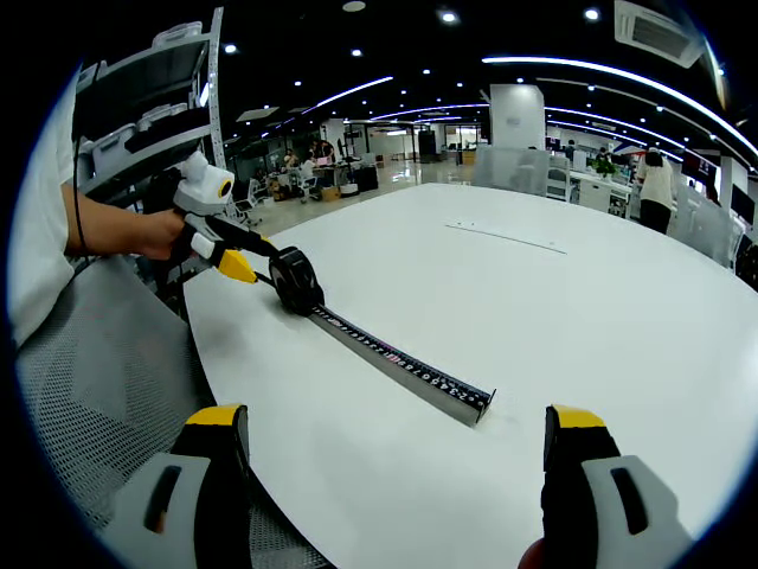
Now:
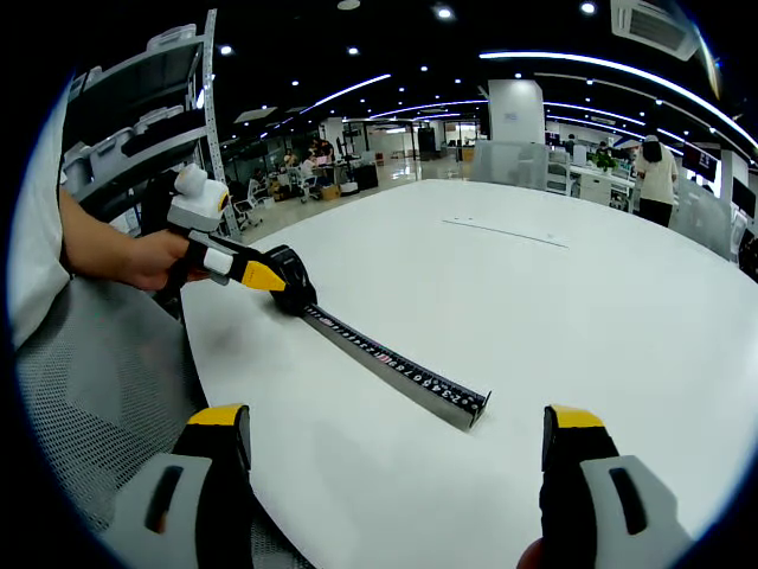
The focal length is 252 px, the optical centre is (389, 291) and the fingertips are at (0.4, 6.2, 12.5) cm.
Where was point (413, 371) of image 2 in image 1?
[422, 370]
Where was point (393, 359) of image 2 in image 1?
[402, 359]
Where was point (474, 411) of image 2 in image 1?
[480, 408]
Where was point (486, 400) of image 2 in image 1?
[491, 397]
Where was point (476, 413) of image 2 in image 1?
[482, 409]
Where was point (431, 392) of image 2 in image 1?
[439, 390]
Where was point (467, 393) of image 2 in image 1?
[473, 391]
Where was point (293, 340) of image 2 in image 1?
[299, 340]
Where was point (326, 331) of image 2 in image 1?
[334, 331]
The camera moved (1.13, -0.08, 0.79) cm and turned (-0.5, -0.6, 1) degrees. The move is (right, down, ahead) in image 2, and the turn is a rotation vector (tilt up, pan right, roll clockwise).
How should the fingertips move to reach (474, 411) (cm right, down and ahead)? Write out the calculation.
Same point in image 1: (480, 408)
Lens distortion: too large to triangulate
Depth by eye ≈ 16.2 cm
Right of the camera ≈ 6.2 cm
Down from the camera ≈ 8.8 cm
Offset = (right, down, depth) - fingertips = (6.2, 8.8, 16.2) - (0.4, 6.2, 12.5) = (5.8, 2.6, 3.7) cm
Between the fingers? no
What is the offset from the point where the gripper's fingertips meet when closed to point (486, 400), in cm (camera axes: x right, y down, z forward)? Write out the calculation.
Same point in image 1: (491, 397)
Lens distortion: too large to triangulate
Depth by eye ≈ 16.9 cm
Right of the camera ≈ 7.4 cm
Down from the camera ≈ 8.2 cm
Offset = (right, down, depth) - fingertips = (7.4, 8.2, 16.9) - (0.4, 6.2, 12.5) = (7.0, 2.0, 4.4) cm
Between the fingers? no
